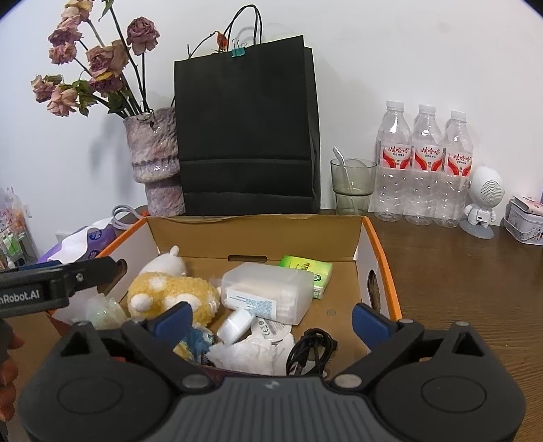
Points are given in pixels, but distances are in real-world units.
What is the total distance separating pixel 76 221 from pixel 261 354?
106.4 centimetres

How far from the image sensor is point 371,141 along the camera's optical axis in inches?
18.43

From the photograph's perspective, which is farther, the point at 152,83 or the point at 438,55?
the point at 152,83

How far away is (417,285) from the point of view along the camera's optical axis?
29.6 cm

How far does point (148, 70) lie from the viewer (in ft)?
1.693

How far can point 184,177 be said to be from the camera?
0.483 m

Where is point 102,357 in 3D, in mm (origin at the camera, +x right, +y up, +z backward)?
(-49, -38, -55)

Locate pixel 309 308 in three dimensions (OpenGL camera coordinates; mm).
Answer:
(43, -98, -278)

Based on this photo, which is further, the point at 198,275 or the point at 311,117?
the point at 311,117

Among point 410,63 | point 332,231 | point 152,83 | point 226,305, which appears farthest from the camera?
point 152,83

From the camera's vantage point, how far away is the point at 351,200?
0.460 metres

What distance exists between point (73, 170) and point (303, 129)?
0.872 meters

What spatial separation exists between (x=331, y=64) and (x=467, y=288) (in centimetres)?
44.4

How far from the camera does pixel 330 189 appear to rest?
1.713ft

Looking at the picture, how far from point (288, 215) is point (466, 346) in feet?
0.928

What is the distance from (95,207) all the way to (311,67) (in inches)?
32.81

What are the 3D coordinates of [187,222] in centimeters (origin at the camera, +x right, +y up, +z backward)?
(-12.3, -0.1, -36.9)

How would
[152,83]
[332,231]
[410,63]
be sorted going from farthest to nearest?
[152,83]
[410,63]
[332,231]

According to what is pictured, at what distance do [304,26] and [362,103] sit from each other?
7.62 inches

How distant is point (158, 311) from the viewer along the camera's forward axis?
9.28 inches

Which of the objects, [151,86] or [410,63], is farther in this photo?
[151,86]

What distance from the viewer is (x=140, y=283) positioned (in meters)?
0.245

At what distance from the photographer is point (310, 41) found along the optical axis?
41.1cm
